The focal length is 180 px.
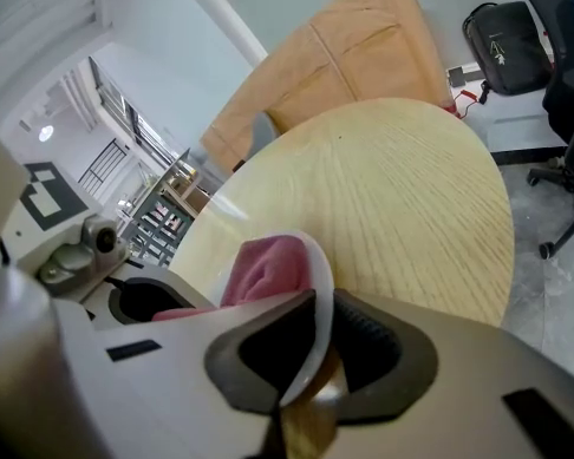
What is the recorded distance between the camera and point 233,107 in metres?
1.103

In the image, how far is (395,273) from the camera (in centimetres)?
10.0

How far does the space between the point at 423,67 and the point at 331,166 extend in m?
0.689

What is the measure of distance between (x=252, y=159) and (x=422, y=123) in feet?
1.478

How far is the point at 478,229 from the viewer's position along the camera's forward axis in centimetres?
7.1

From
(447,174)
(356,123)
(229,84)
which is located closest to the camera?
(447,174)

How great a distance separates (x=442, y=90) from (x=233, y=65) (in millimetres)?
1171

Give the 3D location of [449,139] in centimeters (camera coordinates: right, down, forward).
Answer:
(15.3, -8.3, 11.1)

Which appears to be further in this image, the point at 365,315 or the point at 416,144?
the point at 416,144

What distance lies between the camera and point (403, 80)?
1.493 feet

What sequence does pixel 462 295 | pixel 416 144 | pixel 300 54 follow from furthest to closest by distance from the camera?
pixel 300 54 → pixel 416 144 → pixel 462 295

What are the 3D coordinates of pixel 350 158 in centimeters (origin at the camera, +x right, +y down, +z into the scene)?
(7.7, -8.7, 19.8)

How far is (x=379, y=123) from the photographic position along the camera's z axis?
0.200m

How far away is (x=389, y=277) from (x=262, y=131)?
117.8 cm

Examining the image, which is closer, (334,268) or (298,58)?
(334,268)

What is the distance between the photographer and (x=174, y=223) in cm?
262.5

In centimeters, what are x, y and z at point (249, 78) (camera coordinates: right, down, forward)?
(-25.9, -86.2, 82.9)

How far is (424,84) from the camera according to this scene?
414 millimetres

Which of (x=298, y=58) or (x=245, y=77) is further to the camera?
(x=245, y=77)

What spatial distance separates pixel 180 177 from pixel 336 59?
96.47 inches

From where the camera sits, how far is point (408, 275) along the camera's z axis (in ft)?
0.306

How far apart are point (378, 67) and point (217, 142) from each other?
153.3 cm

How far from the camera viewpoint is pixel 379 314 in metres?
0.074
